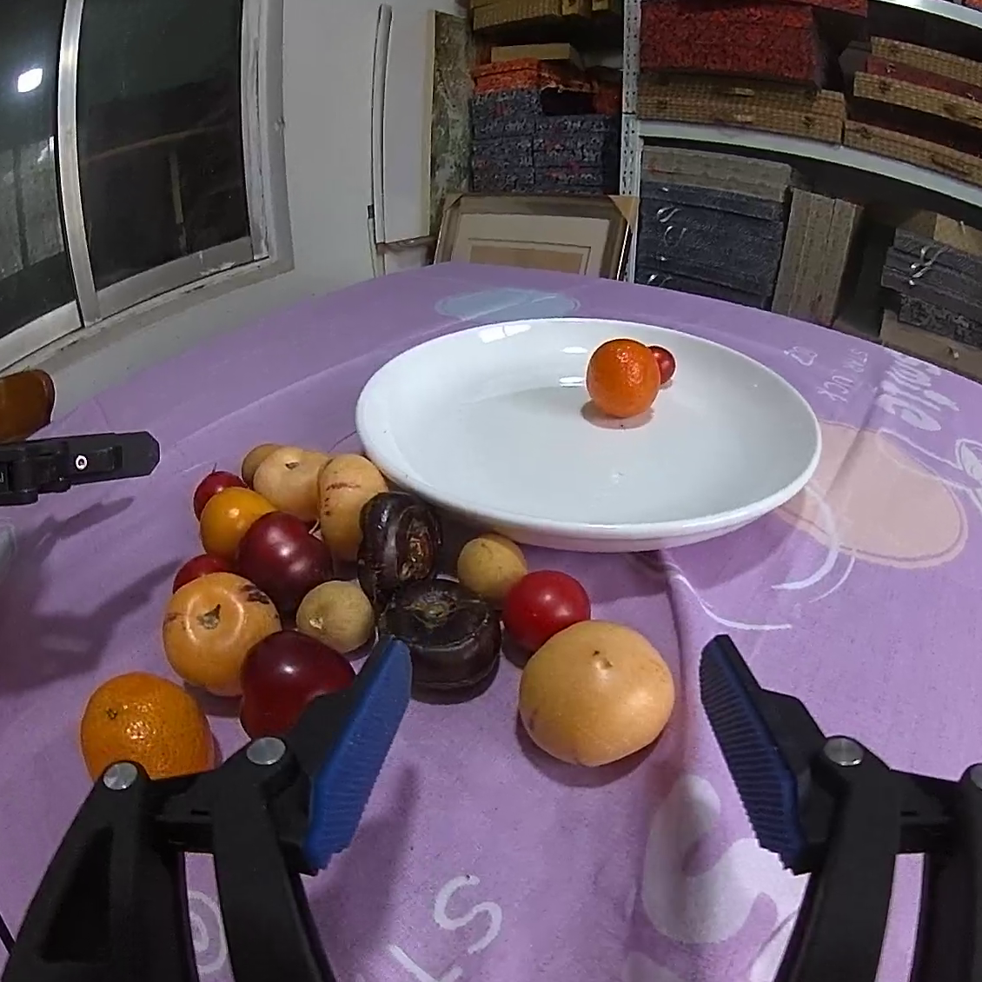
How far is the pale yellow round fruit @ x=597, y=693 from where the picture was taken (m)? 0.143
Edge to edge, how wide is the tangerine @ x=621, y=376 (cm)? 4.4
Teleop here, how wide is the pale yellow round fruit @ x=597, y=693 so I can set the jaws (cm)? 4.6
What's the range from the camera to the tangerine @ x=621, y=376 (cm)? 30.7
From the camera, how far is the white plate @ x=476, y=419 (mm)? 323
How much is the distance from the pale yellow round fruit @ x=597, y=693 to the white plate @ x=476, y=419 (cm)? 21.8
